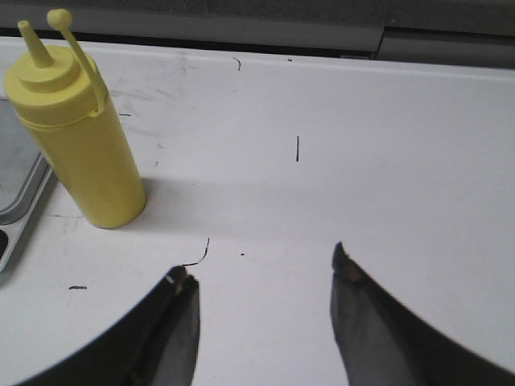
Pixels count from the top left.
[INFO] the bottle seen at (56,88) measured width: 0.059 m
